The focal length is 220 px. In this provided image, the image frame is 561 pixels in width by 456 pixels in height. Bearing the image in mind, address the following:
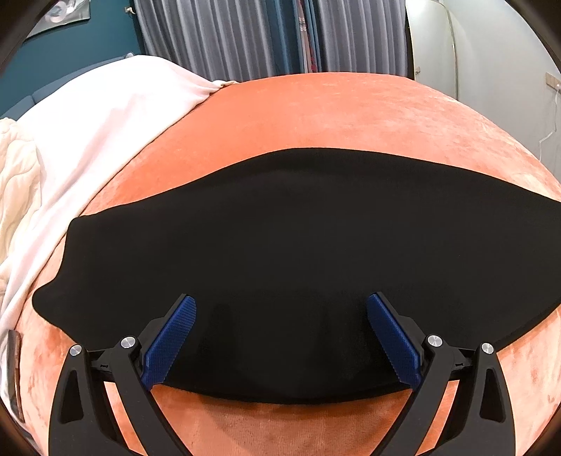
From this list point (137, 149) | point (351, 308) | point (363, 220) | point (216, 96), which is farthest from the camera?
point (216, 96)

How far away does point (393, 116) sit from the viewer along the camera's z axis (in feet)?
1.214

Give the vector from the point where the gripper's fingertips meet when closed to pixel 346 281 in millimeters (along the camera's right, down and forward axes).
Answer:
(42, -6, 6)

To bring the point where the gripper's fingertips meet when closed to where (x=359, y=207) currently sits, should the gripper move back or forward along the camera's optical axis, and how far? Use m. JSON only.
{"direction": "forward", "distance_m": 0.045}

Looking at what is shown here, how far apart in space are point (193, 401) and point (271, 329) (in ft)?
0.240

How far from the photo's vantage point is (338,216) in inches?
6.77

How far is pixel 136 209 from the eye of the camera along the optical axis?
22.2 cm

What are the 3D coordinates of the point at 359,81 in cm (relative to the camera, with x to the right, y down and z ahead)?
(34.0, -68.0, 72.7)

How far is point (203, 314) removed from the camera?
0.134 m

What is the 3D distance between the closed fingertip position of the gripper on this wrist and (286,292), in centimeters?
0.8

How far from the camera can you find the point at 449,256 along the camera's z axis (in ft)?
0.437

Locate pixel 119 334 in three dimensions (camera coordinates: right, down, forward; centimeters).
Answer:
(-13.0, 7.8, 12.6)

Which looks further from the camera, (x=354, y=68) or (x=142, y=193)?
(x=354, y=68)

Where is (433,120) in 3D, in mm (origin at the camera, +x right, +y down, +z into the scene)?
(350, -268, 357)

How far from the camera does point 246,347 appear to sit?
118mm

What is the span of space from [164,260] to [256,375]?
0.121 metres

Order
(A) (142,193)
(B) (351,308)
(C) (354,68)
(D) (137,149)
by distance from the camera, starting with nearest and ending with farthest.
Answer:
(B) (351,308) < (A) (142,193) < (D) (137,149) < (C) (354,68)

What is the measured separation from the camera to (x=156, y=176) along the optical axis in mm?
339

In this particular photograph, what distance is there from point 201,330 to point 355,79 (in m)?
1.066

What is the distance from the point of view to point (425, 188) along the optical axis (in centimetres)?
18.2

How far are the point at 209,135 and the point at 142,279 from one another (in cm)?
38.3

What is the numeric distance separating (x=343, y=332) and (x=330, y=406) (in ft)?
0.153

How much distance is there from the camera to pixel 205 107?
0.707m

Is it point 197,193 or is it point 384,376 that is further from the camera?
point 197,193

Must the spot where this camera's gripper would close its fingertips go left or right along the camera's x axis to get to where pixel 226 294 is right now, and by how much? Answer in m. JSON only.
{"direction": "left", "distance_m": 0.037}

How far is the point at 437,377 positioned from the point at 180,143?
0.554 metres

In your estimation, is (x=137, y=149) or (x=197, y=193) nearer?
(x=197, y=193)
